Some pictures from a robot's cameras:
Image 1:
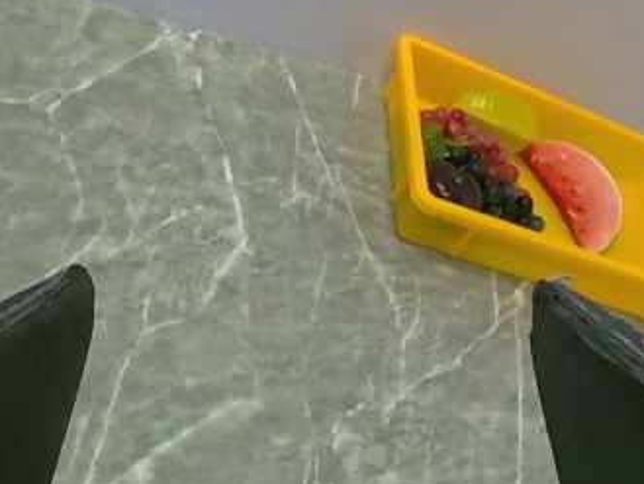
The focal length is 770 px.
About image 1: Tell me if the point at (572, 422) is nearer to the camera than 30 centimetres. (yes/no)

Yes

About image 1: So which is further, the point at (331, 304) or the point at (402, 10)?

The point at (402, 10) is more distant.

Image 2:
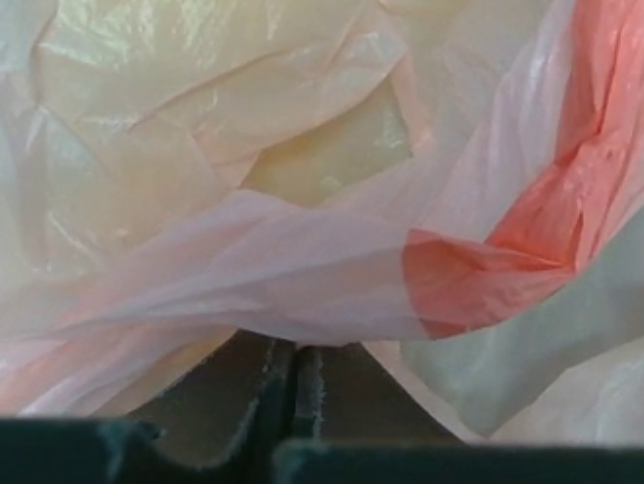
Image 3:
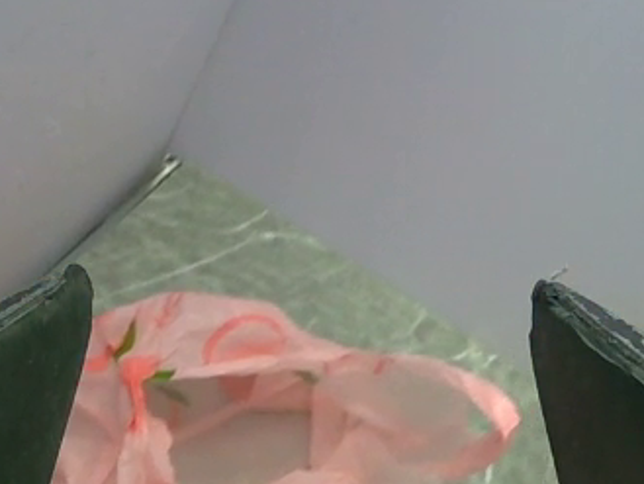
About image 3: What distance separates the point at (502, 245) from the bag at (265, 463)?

Roughly 37.6 centimetres in a straight line.

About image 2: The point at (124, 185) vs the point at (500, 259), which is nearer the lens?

The point at (500, 259), by the look of it.

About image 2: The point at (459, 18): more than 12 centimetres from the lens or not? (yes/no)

Yes

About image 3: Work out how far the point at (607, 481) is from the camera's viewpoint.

Roughly 11.0 centimetres.

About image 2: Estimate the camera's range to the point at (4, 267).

Maybe 20.3 centimetres.

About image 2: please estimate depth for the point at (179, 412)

Its depth is about 8.4 centimetres.

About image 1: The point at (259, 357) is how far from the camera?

It's 53.1 centimetres away.

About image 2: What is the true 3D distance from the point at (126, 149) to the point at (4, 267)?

My estimate is 4.4 centimetres.

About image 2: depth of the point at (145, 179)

Roughly 20.9 centimetres.

